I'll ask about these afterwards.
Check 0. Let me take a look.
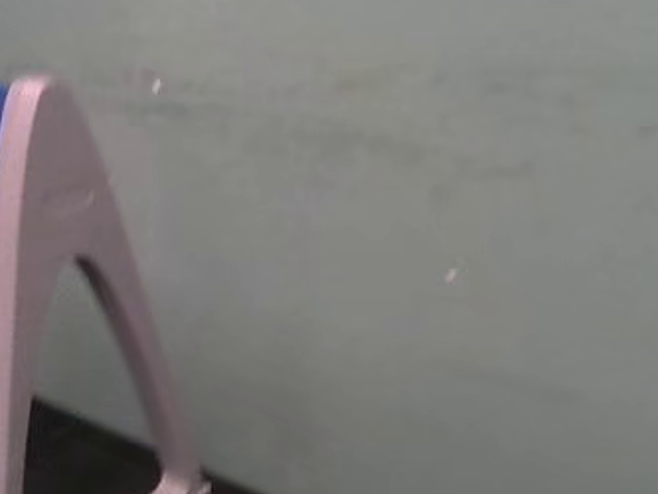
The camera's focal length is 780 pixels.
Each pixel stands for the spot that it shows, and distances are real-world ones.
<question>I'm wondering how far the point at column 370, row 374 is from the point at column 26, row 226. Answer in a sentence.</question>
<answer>The point at column 26, row 226 and the point at column 370, row 374 sit about 48.0 cm from each other.</answer>
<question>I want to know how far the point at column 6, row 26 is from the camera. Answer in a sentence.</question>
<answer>The z-distance from the camera to the point at column 6, row 26 is 84.8 cm.</answer>
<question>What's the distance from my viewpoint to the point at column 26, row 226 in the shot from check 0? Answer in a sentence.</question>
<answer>The distance from the camera to the point at column 26, row 226 in the shot from check 0 is 31.9 cm.</answer>
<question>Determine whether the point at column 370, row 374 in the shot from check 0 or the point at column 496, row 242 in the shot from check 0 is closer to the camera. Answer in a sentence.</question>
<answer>In the comparison between the point at column 370, row 374 in the shot from check 0 and the point at column 496, row 242 in the shot from check 0, the closer to the camera is the point at column 496, row 242 in the shot from check 0.</answer>
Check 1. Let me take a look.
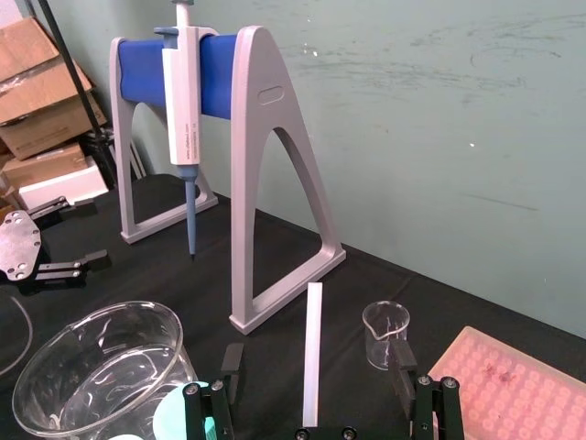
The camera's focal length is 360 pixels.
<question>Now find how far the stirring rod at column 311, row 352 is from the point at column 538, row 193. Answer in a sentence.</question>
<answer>The real-world distance between the point at column 538, row 193 and the stirring rod at column 311, row 352 is approximately 52.4 cm.</answer>
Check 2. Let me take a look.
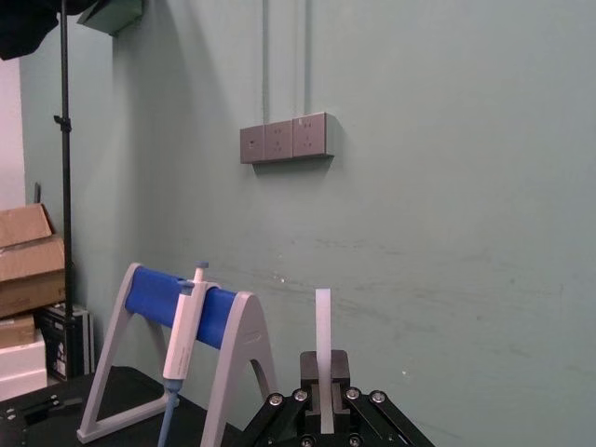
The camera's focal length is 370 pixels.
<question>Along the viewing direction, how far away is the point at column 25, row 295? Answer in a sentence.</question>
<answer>From the viewpoint of this photo, the point at column 25, row 295 is 152.5 cm away.</answer>
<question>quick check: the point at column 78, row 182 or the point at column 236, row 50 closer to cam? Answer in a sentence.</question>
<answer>In the depth comparison of the point at column 78, row 182 and the point at column 236, row 50, the closer one is the point at column 236, row 50.</answer>
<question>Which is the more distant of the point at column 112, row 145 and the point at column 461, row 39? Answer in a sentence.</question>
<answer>In this photo, of the point at column 112, row 145 and the point at column 461, row 39, the more distant one is the point at column 112, row 145.</answer>
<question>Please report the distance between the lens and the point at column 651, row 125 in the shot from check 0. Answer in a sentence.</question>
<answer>The camera's distance to the point at column 651, row 125 in the shot from check 0 comes out to 56.3 cm.</answer>
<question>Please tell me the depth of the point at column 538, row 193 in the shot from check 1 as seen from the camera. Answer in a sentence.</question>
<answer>In camera coordinates, the point at column 538, row 193 in the shot from check 1 has a depth of 53.6 cm.</answer>
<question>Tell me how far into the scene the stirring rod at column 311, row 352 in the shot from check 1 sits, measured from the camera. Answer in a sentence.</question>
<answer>The picture puts the stirring rod at column 311, row 352 in the shot from check 1 at a depth of 16.6 cm.</answer>
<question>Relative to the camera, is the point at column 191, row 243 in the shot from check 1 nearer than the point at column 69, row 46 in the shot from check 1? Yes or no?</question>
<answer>yes</answer>
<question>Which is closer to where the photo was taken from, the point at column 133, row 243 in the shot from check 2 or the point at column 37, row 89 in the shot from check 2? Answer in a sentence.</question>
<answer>The nearer to the camera, of the point at column 133, row 243 in the shot from check 2 and the point at column 37, row 89 in the shot from check 2, is the point at column 133, row 243 in the shot from check 2.</answer>
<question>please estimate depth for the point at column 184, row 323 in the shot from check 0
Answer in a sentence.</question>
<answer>The point at column 184, row 323 in the shot from check 0 appears at a camera distance of 85.6 cm.</answer>
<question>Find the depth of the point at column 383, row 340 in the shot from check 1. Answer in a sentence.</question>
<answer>From where the picture was taken, the point at column 383, row 340 in the shot from check 1 is about 29.5 cm away.</answer>
